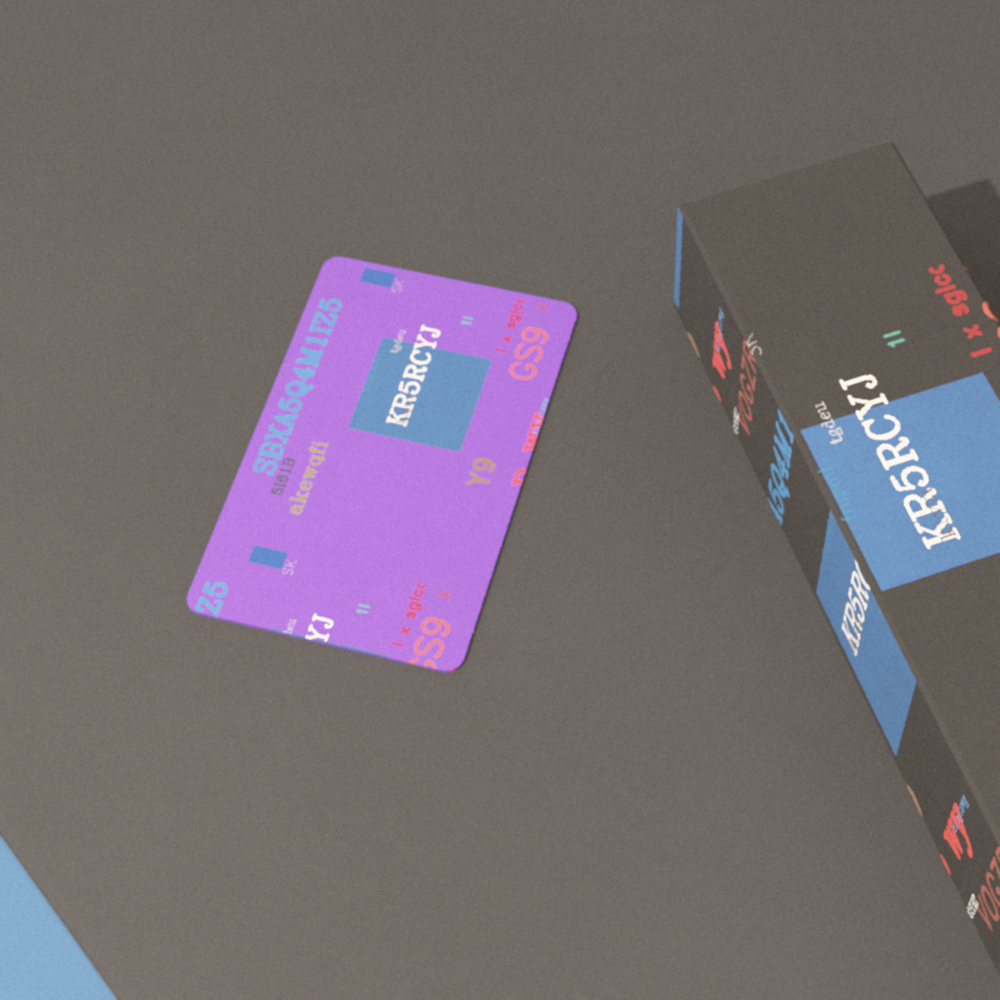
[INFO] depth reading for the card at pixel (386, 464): 40.7 cm
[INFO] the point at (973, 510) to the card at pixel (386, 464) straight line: 11.4 cm
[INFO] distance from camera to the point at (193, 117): 45.7 cm
